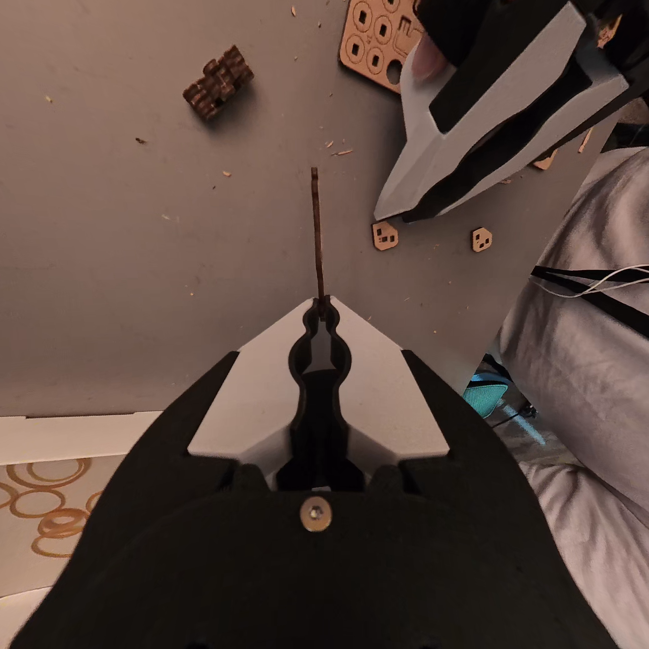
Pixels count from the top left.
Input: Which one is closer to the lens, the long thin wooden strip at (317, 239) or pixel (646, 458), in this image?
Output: The long thin wooden strip at (317, 239) is closer.
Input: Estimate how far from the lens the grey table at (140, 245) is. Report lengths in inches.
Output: The grey table at (140, 245) sits about 5.7 in away.
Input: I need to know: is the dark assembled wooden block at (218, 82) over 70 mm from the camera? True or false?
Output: true
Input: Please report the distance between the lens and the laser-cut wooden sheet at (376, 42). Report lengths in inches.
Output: It's about 5.4 in away.
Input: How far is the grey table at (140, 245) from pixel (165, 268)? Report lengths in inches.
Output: Looks like 0.6 in.
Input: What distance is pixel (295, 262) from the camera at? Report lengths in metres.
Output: Roughly 0.178 m from the viewpoint.
